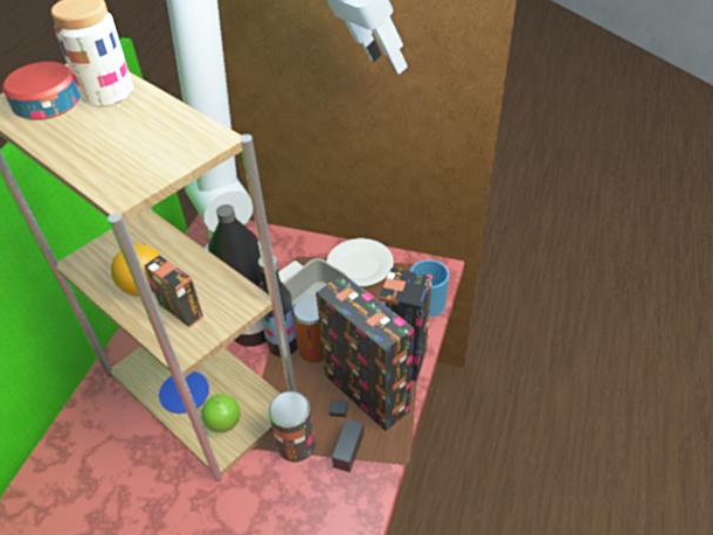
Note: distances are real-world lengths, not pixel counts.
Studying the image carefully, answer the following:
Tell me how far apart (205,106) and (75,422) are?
1.986 ft

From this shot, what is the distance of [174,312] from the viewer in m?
0.959

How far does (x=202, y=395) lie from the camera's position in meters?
1.208

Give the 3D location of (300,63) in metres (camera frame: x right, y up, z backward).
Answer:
(-0.122, 0.447, -1.500)

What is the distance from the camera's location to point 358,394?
3.832 feet

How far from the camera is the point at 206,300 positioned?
99.3cm

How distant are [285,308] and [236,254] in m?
0.137

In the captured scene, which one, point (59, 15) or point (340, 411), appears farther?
point (340, 411)

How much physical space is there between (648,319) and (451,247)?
0.863 m

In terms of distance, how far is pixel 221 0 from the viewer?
1.451 meters

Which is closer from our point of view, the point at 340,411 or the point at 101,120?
the point at 101,120

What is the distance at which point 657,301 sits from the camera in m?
2.249

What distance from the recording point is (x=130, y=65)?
1.332 m

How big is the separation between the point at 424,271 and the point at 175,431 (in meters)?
0.559

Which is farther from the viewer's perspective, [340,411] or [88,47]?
[340,411]

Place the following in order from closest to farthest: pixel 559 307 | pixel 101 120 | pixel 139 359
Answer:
pixel 101 120 < pixel 139 359 < pixel 559 307

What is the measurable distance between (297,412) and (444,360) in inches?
43.28

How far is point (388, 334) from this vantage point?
1.015m

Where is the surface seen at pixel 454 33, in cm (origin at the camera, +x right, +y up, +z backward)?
(19.1, 45.8, -134.6)

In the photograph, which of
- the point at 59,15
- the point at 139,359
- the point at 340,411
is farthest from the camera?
the point at 139,359

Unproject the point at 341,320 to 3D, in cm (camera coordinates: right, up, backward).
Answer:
(-2.3, -8.4, -105.9)

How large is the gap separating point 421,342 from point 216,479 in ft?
1.358

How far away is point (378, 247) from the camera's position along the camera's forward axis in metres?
1.467
